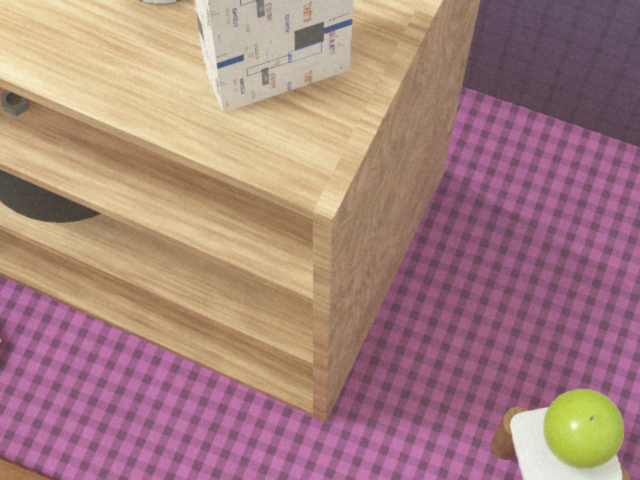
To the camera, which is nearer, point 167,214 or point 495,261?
point 167,214

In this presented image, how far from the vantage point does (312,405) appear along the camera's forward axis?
1.25 m

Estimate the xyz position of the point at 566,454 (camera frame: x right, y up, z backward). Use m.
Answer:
(0.216, -0.188, -1.112)

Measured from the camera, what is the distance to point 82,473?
124.1cm

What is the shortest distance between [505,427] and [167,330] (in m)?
0.35

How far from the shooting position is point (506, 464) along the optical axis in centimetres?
124.6

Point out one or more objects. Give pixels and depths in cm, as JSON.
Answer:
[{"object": "nut", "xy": [14, 108], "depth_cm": 100.6}]

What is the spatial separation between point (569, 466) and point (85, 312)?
0.51 metres

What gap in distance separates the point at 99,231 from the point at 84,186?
0.541 feet

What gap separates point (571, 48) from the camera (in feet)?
5.53

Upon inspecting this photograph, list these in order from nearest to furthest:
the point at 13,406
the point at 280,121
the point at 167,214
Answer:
1. the point at 280,121
2. the point at 167,214
3. the point at 13,406

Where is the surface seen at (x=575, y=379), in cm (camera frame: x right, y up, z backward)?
(25.7, -14.1, -128.0)

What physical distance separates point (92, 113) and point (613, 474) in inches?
23.66

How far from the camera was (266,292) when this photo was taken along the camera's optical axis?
1129 millimetres

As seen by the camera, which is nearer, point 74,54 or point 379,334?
point 74,54

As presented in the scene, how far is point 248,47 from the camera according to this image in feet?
2.54

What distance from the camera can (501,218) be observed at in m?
1.35

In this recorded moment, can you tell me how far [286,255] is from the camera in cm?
96.9
